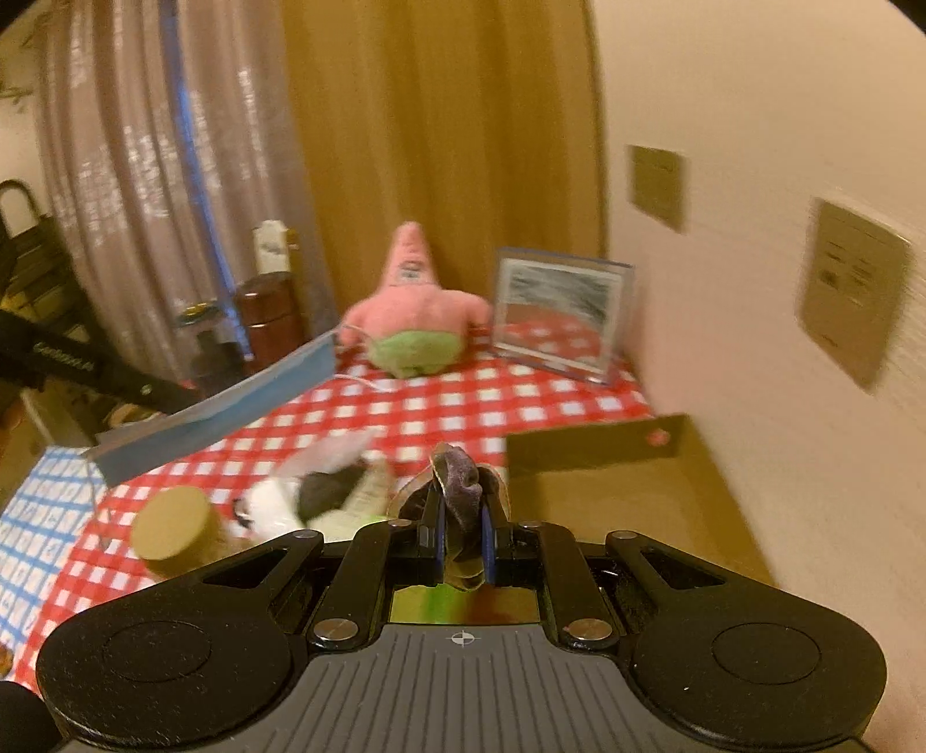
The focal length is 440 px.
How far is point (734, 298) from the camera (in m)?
0.320
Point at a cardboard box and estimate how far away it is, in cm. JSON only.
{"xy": [644, 476], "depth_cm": 45.5}
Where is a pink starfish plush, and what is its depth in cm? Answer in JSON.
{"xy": [416, 325], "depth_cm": 63.9}
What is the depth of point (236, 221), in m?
1.485
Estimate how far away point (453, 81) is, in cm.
55.6
